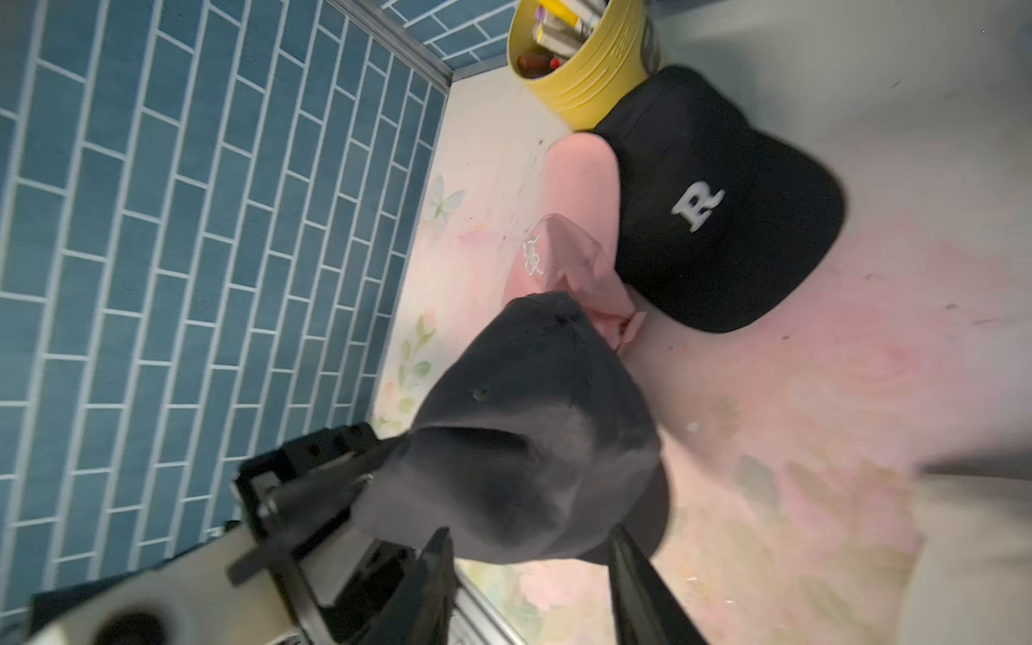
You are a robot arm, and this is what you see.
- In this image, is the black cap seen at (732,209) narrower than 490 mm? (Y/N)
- Y.
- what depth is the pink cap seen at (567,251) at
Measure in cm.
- Around 32.9 cm.
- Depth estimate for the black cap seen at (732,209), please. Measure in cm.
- Depth: 31.6 cm.
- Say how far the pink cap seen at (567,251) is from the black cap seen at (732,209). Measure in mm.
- Around 146 mm, point to point.
